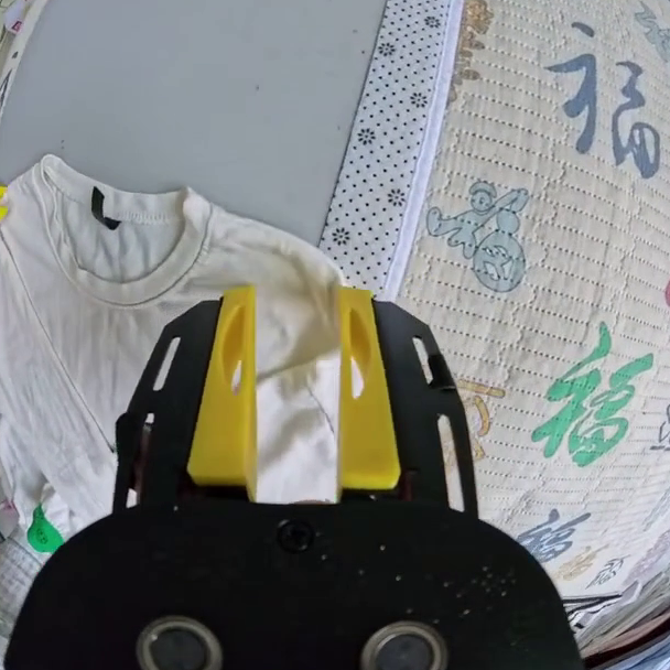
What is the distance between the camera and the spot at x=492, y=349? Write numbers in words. Nineteen centimetres.
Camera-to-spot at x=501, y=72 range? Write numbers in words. Fourteen centimetres.
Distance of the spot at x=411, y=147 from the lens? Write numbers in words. Sixteen centimetres.
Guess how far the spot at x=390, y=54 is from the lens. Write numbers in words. Fourteen centimetres.
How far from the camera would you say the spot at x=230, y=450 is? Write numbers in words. Seven centimetres.
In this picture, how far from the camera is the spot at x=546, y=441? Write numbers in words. Twenty centimetres.
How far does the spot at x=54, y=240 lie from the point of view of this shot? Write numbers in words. Twenty centimetres.
